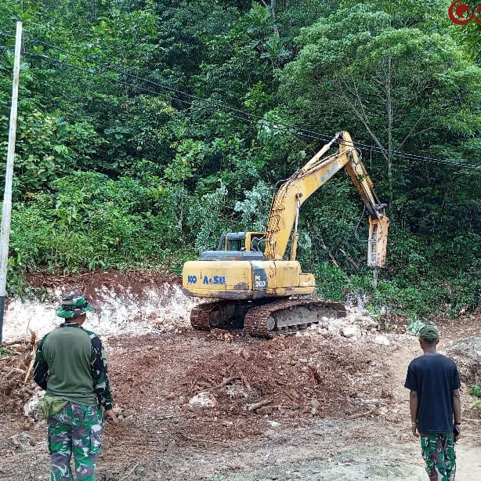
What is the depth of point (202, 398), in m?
7.621
